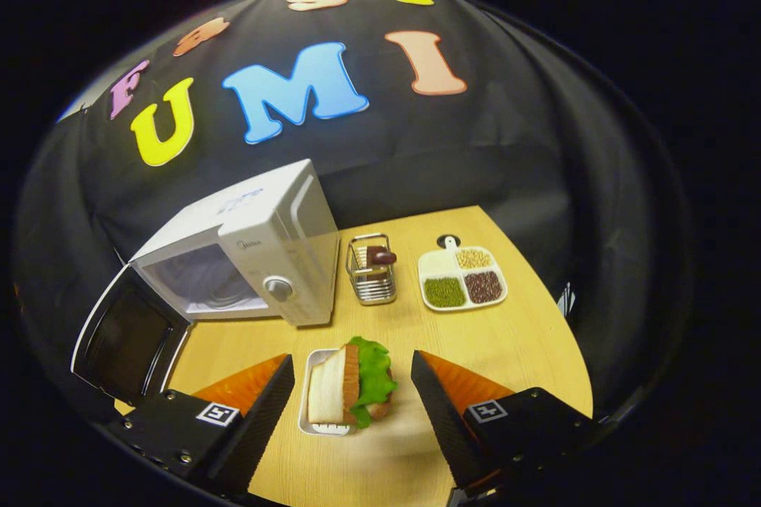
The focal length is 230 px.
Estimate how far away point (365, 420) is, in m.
0.19
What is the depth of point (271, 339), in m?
0.40
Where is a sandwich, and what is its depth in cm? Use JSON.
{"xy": [352, 383], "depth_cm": 20.2}
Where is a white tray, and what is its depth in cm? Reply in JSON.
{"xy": [437, 262], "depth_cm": 42.5}
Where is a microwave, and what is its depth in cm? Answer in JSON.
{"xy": [238, 261], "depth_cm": 28.6}
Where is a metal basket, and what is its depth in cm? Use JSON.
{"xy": [370, 279], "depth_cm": 37.2}
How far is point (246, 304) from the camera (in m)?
0.44
